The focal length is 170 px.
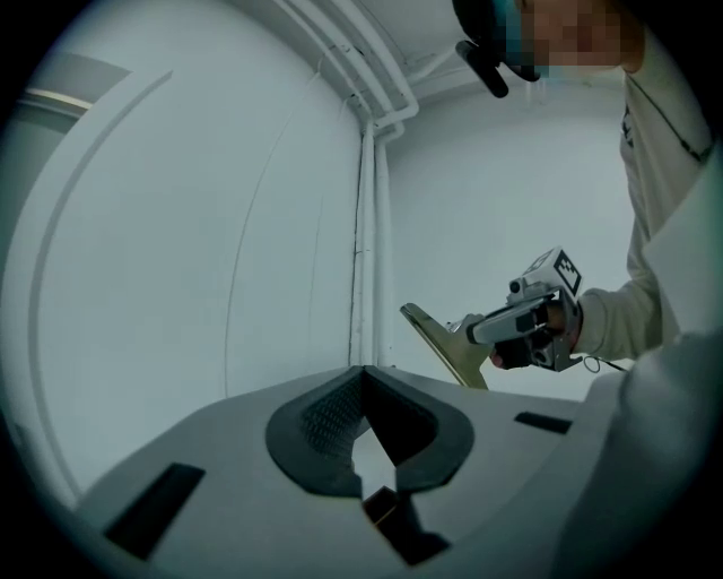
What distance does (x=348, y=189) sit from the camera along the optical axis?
85.3cm

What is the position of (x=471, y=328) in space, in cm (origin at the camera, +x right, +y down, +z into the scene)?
(13.2, 5.0, 18.3)

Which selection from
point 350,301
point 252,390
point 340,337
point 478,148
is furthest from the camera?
point 478,148

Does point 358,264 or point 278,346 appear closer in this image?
point 278,346

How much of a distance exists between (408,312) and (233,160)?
614 millimetres

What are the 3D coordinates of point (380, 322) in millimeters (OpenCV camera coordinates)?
(93, 189, 881)

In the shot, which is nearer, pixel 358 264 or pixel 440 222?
pixel 358 264

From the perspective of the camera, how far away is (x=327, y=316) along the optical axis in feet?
2.14

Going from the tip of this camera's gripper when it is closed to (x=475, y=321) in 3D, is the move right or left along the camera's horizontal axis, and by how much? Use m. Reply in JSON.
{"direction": "right", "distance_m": 0.134}

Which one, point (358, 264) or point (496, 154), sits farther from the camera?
point (496, 154)

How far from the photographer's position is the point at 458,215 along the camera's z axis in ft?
3.38

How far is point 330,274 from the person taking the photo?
0.69m

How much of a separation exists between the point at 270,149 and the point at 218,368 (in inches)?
27.40

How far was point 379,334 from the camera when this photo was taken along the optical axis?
2.849ft

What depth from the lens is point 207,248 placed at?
0.32 m

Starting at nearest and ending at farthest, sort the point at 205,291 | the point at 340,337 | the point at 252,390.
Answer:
the point at 205,291 → the point at 252,390 → the point at 340,337

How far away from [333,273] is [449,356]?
0.59m

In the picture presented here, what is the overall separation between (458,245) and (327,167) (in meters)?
0.88

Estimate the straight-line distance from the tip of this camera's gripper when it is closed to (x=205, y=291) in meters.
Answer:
0.43

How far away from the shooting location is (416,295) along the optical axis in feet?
3.42

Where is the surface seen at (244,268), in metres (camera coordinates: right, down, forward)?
(-0.316, -0.049, 0.404)

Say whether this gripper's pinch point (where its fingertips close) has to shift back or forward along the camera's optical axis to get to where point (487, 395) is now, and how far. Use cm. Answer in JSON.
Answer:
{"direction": "back", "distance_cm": 5.8}

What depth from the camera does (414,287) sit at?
3.477 ft

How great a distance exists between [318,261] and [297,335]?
280mm

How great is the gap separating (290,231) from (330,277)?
9.43 inches

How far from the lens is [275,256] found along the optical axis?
48.5cm

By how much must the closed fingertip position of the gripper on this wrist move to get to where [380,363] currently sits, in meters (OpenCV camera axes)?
(0.084, 0.343, 0.724)
